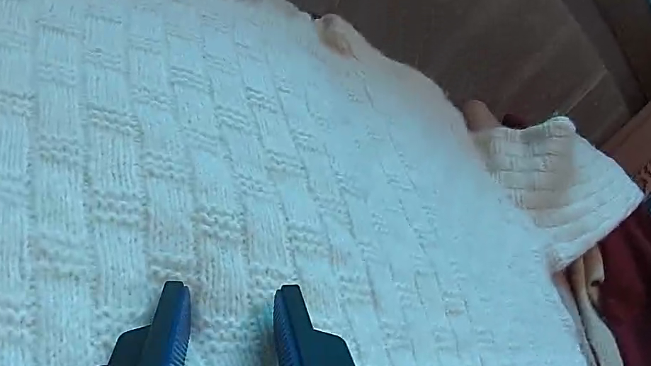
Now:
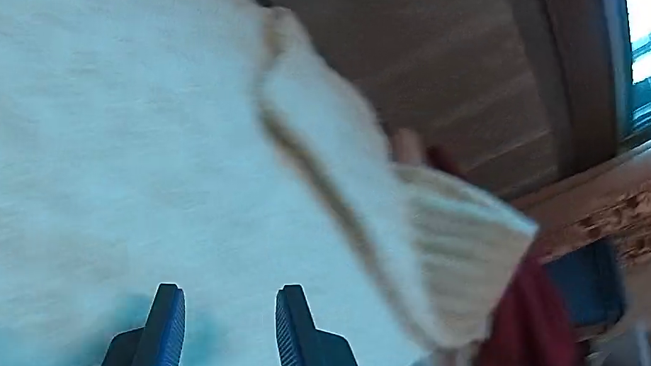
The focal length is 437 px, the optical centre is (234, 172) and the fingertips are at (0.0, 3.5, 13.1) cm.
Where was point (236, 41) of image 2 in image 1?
[302, 44]
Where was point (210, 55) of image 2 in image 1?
[284, 59]
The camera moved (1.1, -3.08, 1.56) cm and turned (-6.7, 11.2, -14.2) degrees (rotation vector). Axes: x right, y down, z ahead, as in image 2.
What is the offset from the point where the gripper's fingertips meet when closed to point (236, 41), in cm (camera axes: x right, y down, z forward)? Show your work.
Match in image 1: (302, 44)
Lens distortion: small
Without the rotation = (302, 44) rotated by (6.7, -11.2, 14.2) degrees = (254, 0)
Shift in y = 0 - 41 = -41 px
Pixels from centre = 0 - 172 = -172 px
Depth = (focal length * move down - pixels from centre * move ahead) / shift = (437 * (-3.08) - (-172) * 1.56) / (-41) = (-1345.96 - (-268.32)) / (-41) = -1077.64 / (-41) = 26.3 cm
Right of the camera ~ 0.2 cm
Down from the camera ~ -8.1 cm
From the fingertips = (right, down, depth) - fingertips = (0.2, -8.1, 26.3) - (0.0, 3.5, 13.1) = (0.2, -11.6, 13.2) cm
Between the fingers? no
